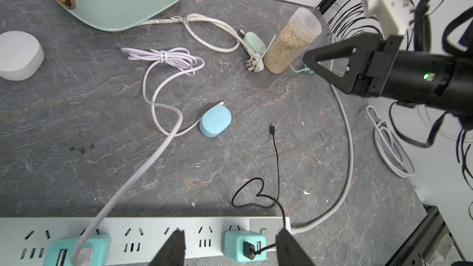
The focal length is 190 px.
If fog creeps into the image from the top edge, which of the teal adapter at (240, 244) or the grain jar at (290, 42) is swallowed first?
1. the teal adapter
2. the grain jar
2
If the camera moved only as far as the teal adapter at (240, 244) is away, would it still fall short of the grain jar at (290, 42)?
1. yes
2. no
1
